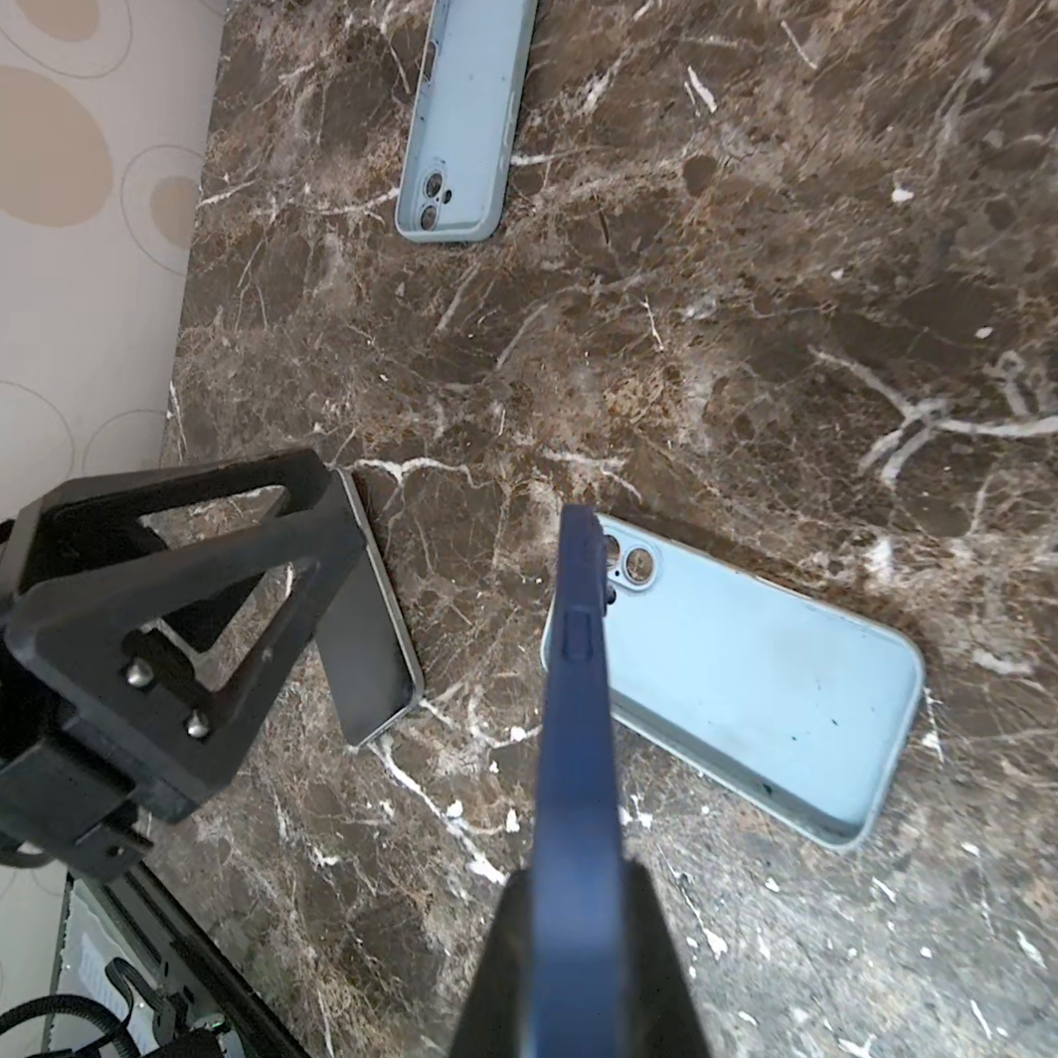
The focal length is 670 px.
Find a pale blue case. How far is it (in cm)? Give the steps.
Location: (764, 682)
Opposite edges: (698, 769), (772, 584)
Size in pixels = sqrt((772 - 698)**2 + (769 - 584)**2) = 199 px
Physical size ~ 7.5 cm
Distance = focal length * physical size / size in pixels = 670 * 7.5 / 199 = 25.3 cm
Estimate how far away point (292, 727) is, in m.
0.432
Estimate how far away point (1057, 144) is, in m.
0.212
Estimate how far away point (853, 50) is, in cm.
25.2
